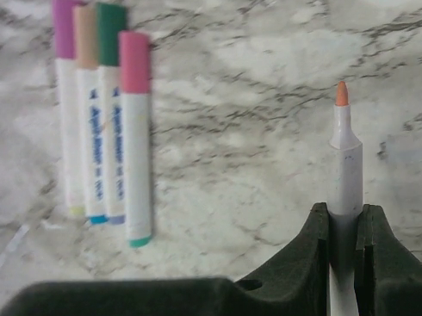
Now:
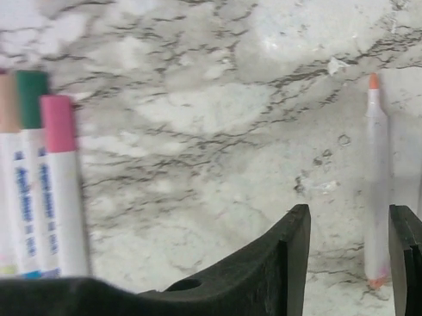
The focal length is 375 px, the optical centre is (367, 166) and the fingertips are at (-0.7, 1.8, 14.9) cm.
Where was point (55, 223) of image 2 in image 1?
[123, 168]
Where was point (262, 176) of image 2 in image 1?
[342, 138]
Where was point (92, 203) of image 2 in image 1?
[160, 151]
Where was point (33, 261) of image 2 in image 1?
[100, 204]
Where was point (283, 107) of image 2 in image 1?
[376, 60]
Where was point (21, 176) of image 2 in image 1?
[94, 116]
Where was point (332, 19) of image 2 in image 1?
out of view
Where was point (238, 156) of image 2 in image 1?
[318, 112]
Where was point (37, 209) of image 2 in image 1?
[107, 152]
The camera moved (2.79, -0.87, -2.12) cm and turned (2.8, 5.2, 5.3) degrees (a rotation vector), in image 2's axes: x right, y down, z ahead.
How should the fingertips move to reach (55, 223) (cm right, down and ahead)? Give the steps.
In image 1: (123, 168)
Lens distortion: too large to triangulate
Depth ≈ 21.4 cm
Right of the camera ≈ -18.1 cm
Down from the camera ≈ 3.3 cm
Offset = (right, down, depth) - fingertips = (-18.1, 3.3, 21.4) - (-0.7, 1.8, 14.9) = (-17.4, 1.5, 6.5) cm
Between the fingers? no
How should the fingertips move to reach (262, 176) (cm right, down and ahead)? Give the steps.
In image 1: (342, 138)
Lens distortion: small
Corrected for the turn = (342, 138) rotated by (-2.8, -5.2, -5.3) degrees = (306, 160)
Parallax in x = 306 - 262 = 44 px
Pixels from centre = 306 - 367 = -61 px
Depth = (focal length · move right - pixels from centre · move ahead) / parallax = (375 · 2.79 - (-61) · (-2.12)) / 44 = (1046.25 - 129.32) / 44 = 916.93 / 44 = 20.8 cm
Right of the camera = (x - centre x) · depth / focal length = (262 - 367) · 20.8 / 375 = -5.8 cm
Down from the camera = (y - centre y) · depth / focal length = (176 - 166) · 20.8 / 375 = 0.6 cm
Offset = (right, down, depth) - fingertips = (-5.8, 0.6, 20.8) - (-0.7, 1.8, 14.9) = (-5.1, -1.2, 5.9) cm
Between the fingers? no
